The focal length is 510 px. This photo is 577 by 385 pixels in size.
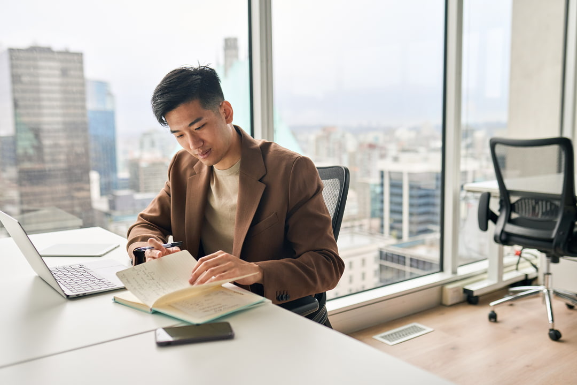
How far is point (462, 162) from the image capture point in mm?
3523

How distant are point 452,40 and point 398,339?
190cm

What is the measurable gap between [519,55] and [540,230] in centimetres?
178

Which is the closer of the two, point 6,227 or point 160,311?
point 160,311

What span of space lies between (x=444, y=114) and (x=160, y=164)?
6.53ft

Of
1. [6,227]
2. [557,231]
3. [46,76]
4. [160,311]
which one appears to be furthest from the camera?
[557,231]

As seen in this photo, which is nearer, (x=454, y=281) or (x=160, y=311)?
(x=160, y=311)

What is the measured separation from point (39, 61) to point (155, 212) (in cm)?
77

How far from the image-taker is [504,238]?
9.95 ft

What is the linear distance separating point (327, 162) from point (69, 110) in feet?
4.37

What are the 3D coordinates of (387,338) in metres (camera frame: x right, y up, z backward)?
(0.55, -0.81, -2.80)

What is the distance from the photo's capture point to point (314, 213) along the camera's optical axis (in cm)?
147

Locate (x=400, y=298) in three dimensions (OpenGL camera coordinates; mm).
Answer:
(684, -648, -3100)

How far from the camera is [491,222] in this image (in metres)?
3.36

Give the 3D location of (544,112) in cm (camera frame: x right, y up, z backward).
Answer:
(210, 65, -416)

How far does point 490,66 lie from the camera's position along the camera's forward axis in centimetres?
376

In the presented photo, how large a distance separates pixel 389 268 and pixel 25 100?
7.33 feet

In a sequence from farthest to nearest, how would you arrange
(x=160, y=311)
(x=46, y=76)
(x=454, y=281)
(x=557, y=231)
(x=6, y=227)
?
1. (x=454, y=281)
2. (x=557, y=231)
3. (x=46, y=76)
4. (x=6, y=227)
5. (x=160, y=311)

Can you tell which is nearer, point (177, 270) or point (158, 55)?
point (177, 270)

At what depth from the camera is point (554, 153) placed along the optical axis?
2793mm

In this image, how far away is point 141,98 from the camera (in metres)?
2.19

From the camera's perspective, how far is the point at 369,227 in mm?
3062

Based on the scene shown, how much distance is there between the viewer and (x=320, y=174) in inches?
67.7
